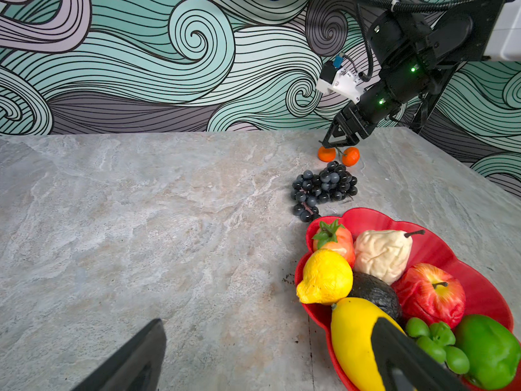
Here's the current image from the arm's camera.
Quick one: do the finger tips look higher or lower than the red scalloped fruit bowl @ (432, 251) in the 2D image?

In the 2D image, the finger tips appear lower than the red scalloped fruit bowl @ (432, 251).

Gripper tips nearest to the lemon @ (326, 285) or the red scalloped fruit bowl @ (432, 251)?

For the lemon @ (326, 285) versus the red scalloped fruit bowl, the item nearer the tool tip is the lemon.

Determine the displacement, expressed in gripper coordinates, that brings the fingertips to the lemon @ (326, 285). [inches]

Using the gripper's own axes, the move from the fingertips to the lemon @ (326, 285) is 2.3in to the right, 3.3in down and 3.9in forward.

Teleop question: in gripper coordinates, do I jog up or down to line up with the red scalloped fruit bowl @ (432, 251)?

To aim directly at the red scalloped fruit bowl @ (432, 251), the end effector must shift, in its own frame, down.

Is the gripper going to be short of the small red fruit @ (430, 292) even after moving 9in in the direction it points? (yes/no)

No

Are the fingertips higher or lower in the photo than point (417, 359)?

The fingertips are higher in the photo.

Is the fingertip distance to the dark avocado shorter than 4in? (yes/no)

No

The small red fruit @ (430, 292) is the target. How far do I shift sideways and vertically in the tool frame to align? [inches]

To center the small red fruit @ (430, 292) on the tool axis, the gripper moves 7.0in to the right and 4.2in down.

